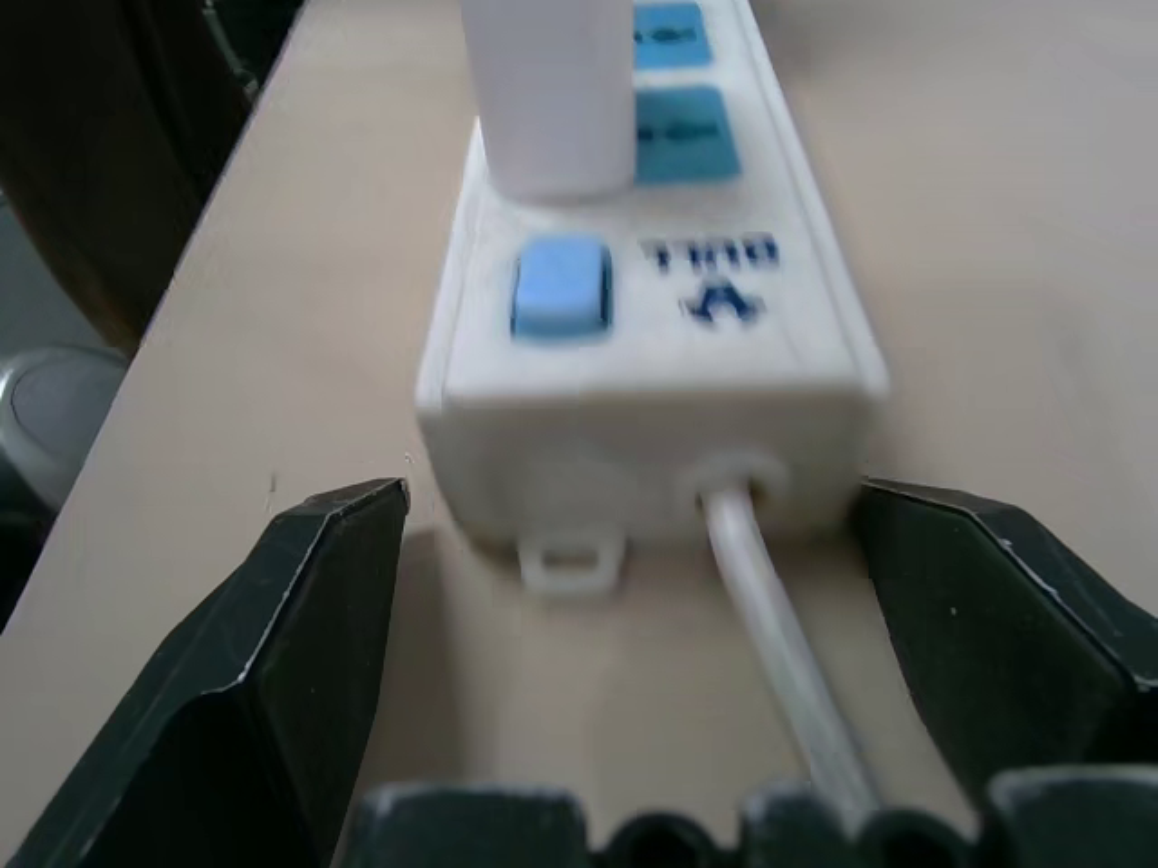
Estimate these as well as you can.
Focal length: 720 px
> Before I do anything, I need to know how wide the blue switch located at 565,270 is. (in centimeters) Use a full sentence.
The real-world width of the blue switch located at 565,270 is close to 1.2 cm.
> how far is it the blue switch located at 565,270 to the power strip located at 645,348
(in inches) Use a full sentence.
The distance of the blue switch located at 565,270 from the power strip located at 645,348 is about 0.6 in.
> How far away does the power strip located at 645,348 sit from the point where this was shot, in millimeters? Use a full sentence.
From where the picture was taken, the power strip located at 645,348 is about 83 mm away.
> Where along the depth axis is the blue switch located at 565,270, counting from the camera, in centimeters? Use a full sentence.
The distance between the lens and the blue switch located at 565,270 is 8.9 cm.
